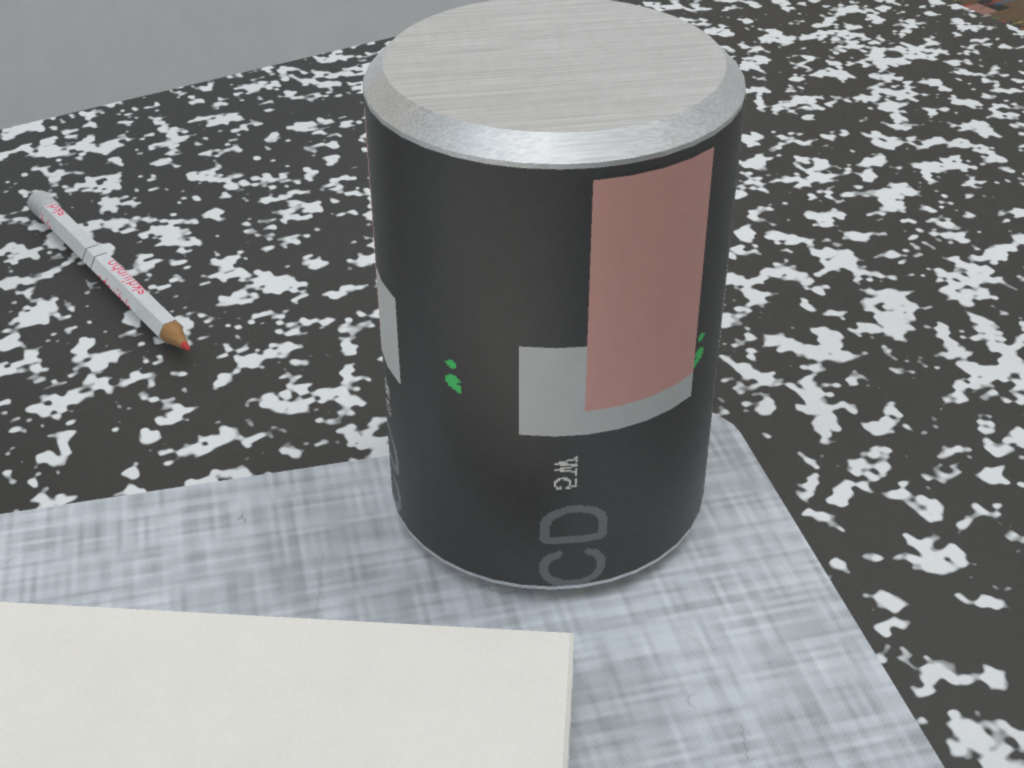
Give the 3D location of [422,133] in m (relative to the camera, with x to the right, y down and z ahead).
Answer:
(-0.016, -0.045, 0.240)

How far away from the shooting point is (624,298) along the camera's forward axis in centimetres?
25.1

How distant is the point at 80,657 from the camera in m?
0.255

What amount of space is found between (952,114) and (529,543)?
0.300 meters

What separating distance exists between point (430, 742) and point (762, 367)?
170mm

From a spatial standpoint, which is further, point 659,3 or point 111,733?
point 659,3

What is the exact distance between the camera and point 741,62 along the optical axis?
54.0cm

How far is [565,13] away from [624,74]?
1.29 inches

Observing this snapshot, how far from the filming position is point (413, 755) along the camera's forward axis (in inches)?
9.31

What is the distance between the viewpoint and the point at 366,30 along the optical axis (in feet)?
2.523

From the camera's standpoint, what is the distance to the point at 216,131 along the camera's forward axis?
1.610 ft

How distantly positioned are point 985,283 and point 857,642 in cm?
16.2

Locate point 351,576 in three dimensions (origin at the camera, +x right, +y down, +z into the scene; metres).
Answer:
(-0.036, 0.043, 0.302)

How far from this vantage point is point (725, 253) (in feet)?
0.886

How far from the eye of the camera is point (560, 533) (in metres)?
0.283

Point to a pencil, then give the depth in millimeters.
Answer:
(108,270), 398 millimeters

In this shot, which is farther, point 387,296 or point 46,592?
point 46,592

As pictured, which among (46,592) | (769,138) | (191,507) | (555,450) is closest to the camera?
(555,450)
